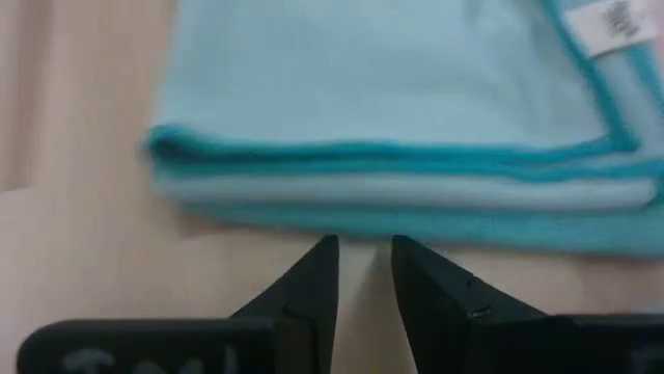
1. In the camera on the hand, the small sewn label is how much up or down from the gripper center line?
Offset is 2.8 in up.
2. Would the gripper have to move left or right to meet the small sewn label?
For the small sewn label, it's right.
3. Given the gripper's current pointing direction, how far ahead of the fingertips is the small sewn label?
2.3 in along the approach axis.
